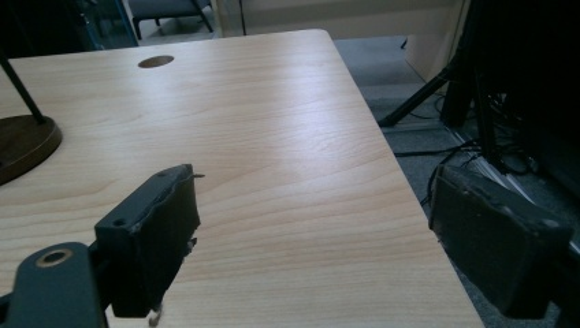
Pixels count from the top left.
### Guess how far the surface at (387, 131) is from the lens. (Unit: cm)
Around 137.8 cm

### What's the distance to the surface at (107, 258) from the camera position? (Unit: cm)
Around 6.2 cm

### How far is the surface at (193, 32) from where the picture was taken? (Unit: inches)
Around 127.3 in

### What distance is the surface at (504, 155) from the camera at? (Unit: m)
Around 1.174 m

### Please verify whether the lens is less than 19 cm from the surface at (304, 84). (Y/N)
N

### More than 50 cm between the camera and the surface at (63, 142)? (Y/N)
N

